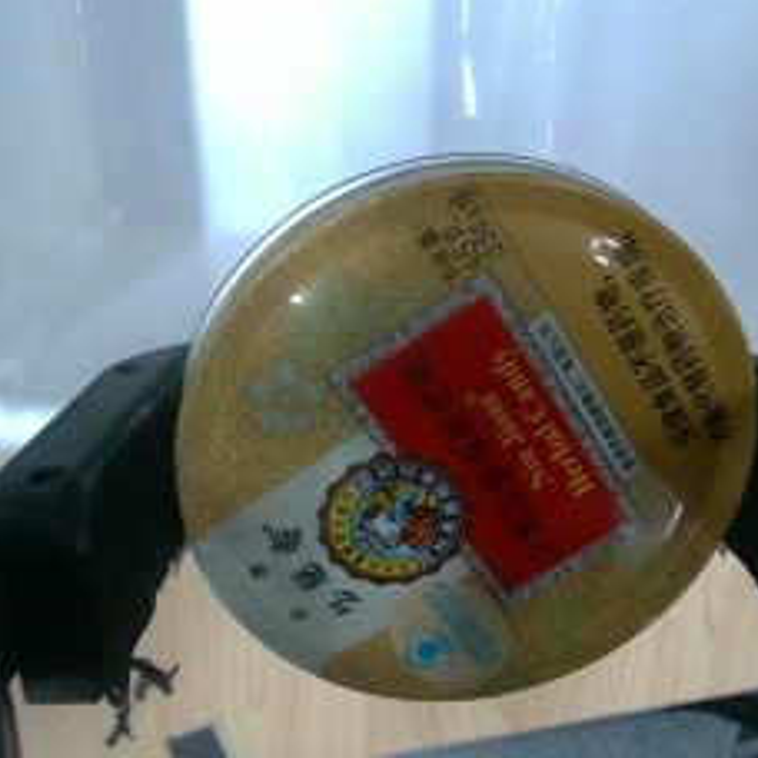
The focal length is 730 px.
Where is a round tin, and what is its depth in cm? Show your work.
Pixel: (467, 420)
Edge pixels: (181, 427), (753, 427)
Apparent size = 753 − 181 = 572 px
Real size ≈ 6.6 cm
Depth = focal length × real size / apparent size = 730 × 6.6 / 572 = 8.4 cm
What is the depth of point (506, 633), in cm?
8.9
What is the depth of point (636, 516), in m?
0.086
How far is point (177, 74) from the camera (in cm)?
22.3
